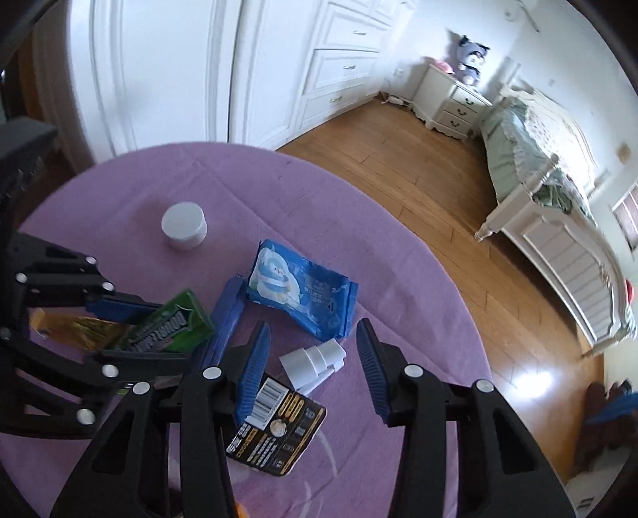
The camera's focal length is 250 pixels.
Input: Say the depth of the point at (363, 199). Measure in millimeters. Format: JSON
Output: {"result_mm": 223}
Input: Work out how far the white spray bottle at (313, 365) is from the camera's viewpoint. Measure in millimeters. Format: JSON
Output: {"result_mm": 132}
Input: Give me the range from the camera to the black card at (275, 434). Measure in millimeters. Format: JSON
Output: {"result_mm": 110}
